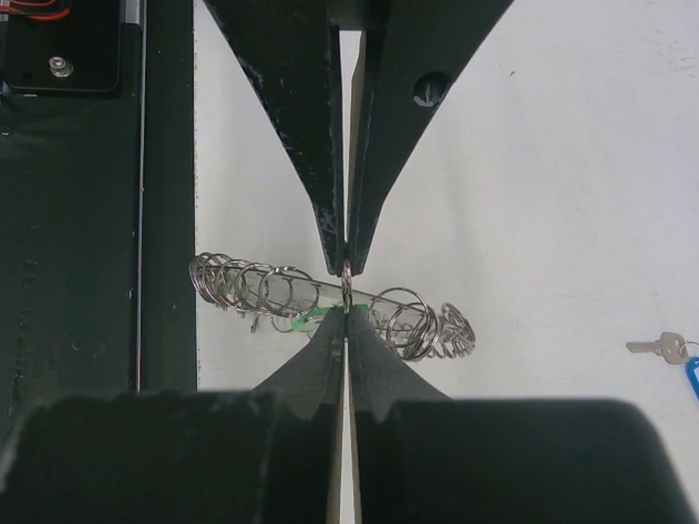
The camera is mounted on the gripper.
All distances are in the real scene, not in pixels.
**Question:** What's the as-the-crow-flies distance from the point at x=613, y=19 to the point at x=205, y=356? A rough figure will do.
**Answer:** 49 cm

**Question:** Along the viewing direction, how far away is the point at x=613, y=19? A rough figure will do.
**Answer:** 43 cm

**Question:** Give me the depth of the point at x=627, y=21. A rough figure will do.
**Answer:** 44 cm

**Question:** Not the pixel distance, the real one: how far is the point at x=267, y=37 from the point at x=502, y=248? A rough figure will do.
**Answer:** 29 cm

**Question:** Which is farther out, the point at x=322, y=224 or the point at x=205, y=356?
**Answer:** The point at x=205, y=356

